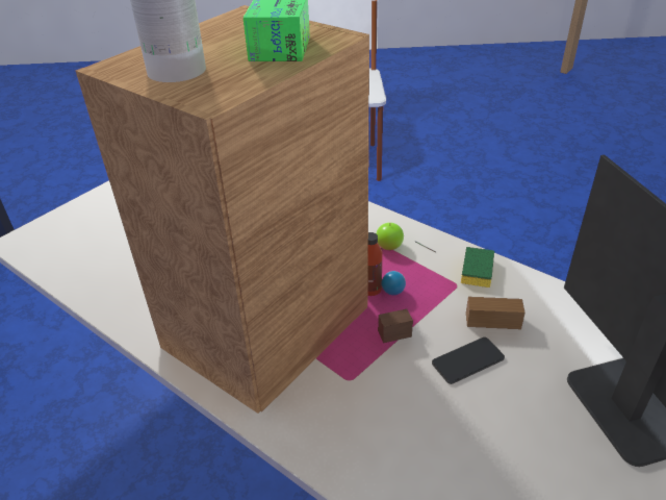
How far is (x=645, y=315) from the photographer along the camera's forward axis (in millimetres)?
1034

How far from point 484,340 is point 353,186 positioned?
1.478 ft

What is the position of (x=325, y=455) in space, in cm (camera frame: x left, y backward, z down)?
(1.4, -111.2, 37.5)

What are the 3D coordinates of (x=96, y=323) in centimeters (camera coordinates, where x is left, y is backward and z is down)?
(54.1, -139.3, 16.7)

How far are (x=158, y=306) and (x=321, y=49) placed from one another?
23.40 inches

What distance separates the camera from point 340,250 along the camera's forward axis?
47.46 inches

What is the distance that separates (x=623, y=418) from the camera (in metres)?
1.142

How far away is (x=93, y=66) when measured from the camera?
0.948 meters

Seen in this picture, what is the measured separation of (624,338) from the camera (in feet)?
3.752

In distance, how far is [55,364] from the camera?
2.338 m

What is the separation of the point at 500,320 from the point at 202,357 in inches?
25.05

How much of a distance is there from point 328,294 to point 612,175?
0.573 m

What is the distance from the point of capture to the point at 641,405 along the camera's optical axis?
111.1cm

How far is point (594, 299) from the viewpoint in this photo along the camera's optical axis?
1.213 metres

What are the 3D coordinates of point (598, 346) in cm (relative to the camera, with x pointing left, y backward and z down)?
(-56.5, -129.4, 20.4)

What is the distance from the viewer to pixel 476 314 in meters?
1.322

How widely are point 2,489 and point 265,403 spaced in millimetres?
1271

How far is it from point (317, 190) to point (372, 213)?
0.651m
